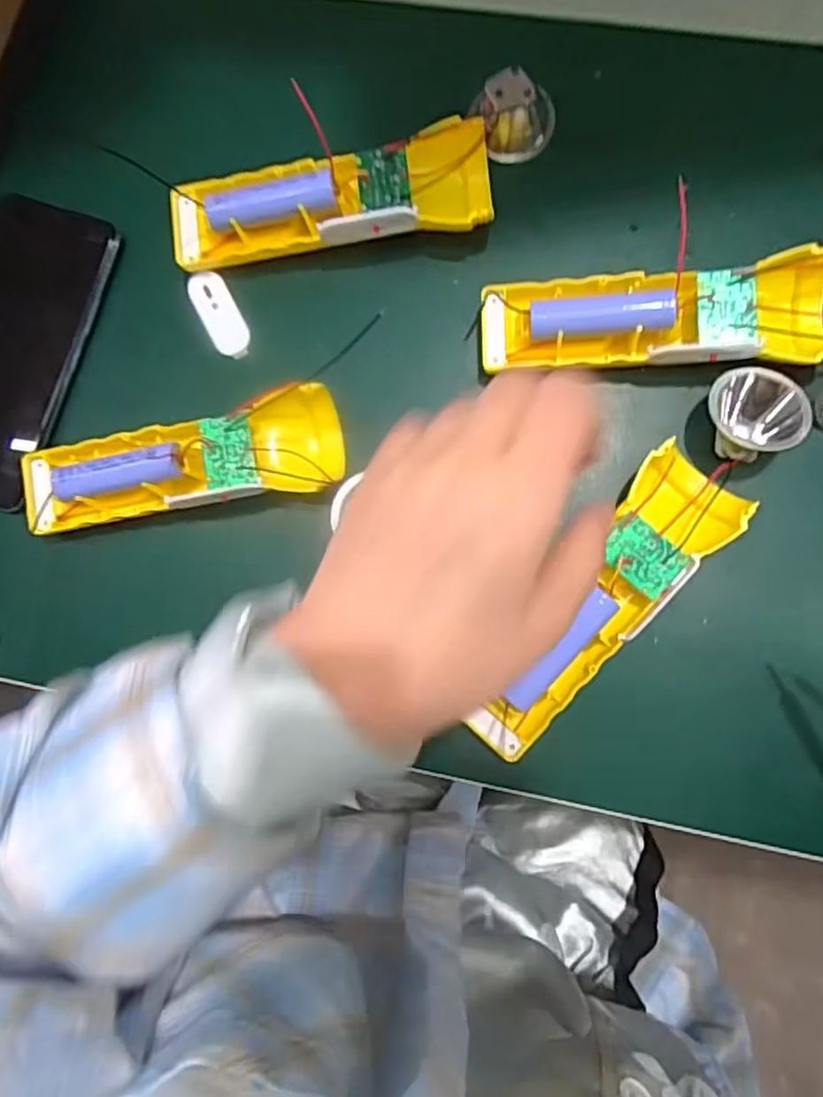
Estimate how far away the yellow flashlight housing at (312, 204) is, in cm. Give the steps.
Endpoints: (170, 219), (489, 170)
Actual size ~ 16.5 cm
Apparent size = sqrt((489 - 170)**2 + (219 - 170)**2) = 323 px
Focal length ~ 670 px
Distance = focal length * actual size / apparent size = 670 * 16.5 / 323 = 34.2 cm
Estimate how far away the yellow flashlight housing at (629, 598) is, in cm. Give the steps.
Endpoints: (710, 477), (496, 754)
Actual size ~ 16.4 cm
Apparent size = sqrt((710 - 496)**2 + (754 - 477)**2) = 350 px
Distance = focal length * actual size / apparent size = 670 * 16.4 / 350 = 31.4 cm
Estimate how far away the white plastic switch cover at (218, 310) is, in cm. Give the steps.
Endpoints: (197, 272), (241, 357)
Actual size ~ 5.1 cm
Apparent size = sqrt((241 - 197)**2 + (357 - 272)**2) = 96 px
Distance = focal length * actual size / apparent size = 670 * 5.1 / 96 = 35.6 cm
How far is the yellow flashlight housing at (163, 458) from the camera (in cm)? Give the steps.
Endpoints: (23, 482), (343, 432)
Actual size ~ 16.3 cm
Apparent size = sqrt((343 - 23)**2 + (482 - 432)**2) = 324 px
Distance = focal length * actual size / apparent size = 670 * 16.3 / 324 = 33.7 cm
